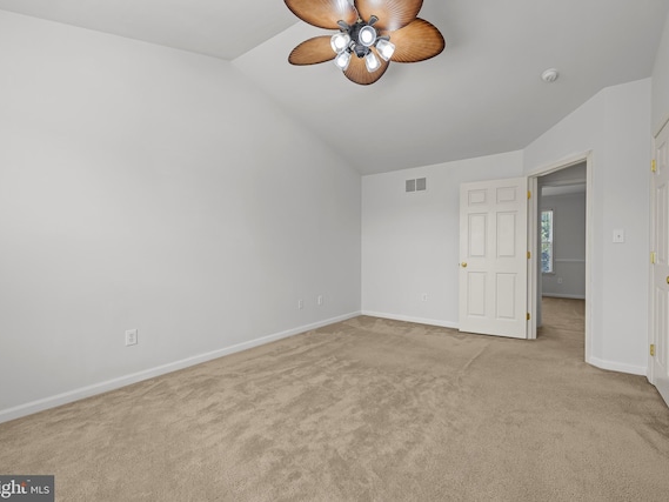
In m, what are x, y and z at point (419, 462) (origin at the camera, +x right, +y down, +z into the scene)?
(0.45, 1.12, 1.79)

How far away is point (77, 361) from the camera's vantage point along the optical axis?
2701mm

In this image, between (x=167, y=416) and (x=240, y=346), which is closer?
(x=167, y=416)

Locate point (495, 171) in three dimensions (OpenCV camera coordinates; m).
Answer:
(2.12, -1.05, 4.40)

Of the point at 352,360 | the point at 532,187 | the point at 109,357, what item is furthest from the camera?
the point at 532,187

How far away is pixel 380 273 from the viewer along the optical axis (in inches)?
213

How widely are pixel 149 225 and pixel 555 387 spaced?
370 cm

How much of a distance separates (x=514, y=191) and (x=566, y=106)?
1.08m

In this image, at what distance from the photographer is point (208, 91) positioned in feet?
11.3

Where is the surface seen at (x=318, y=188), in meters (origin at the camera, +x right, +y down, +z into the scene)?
(-0.22, -0.86, 4.73)

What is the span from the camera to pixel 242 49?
3.34 metres

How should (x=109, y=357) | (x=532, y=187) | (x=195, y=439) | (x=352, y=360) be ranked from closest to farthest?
(x=195, y=439) → (x=109, y=357) → (x=352, y=360) → (x=532, y=187)

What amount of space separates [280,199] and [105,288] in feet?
6.69

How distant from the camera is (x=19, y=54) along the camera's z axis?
2.42 m

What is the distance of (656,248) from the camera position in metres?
2.58

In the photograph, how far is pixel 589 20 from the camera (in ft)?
7.74

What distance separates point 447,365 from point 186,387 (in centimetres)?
235

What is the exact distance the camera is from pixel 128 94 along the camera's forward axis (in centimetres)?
292

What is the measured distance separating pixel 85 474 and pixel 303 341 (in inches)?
97.7

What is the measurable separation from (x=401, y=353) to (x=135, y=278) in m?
2.66

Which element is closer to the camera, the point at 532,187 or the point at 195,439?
the point at 195,439

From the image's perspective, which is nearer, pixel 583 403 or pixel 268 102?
pixel 583 403

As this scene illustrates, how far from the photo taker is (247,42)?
320cm
